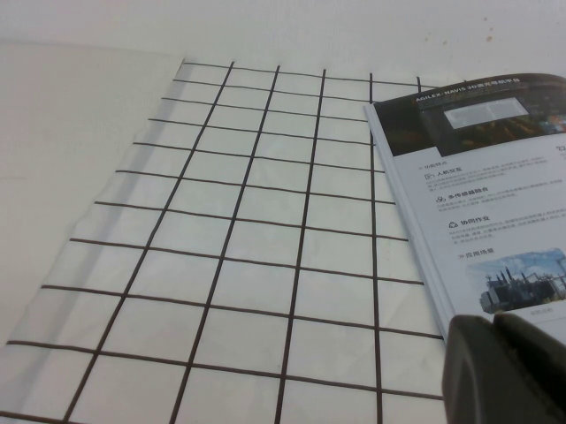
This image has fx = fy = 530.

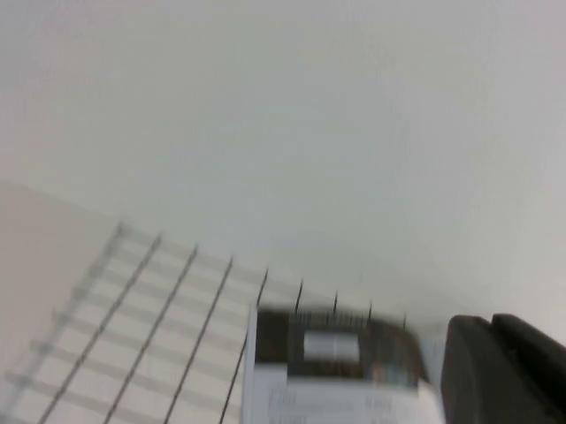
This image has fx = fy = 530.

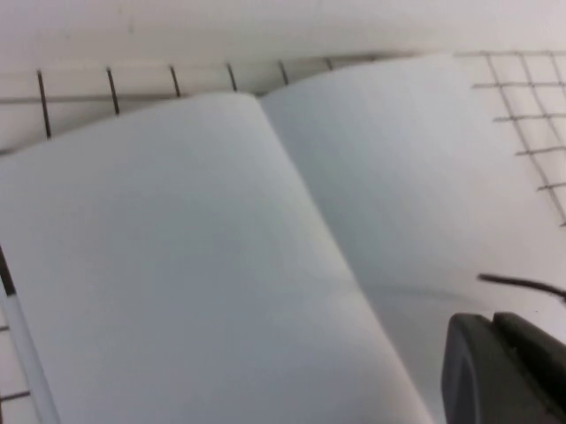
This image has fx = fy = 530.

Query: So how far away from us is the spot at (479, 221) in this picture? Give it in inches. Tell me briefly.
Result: Somewhere near 18.9 inches.
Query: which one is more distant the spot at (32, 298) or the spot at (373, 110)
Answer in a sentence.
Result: That's the spot at (373, 110).
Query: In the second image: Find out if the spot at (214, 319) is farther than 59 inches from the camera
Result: No.
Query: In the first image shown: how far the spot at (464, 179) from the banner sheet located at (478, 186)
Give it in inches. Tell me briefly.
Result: Straight line: 0.5 inches.
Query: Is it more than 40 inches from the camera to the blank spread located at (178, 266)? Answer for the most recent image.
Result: No.
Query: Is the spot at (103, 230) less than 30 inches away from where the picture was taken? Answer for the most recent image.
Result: Yes.
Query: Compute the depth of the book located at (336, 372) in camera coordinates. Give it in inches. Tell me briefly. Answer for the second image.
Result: Somewhere near 23.6 inches.
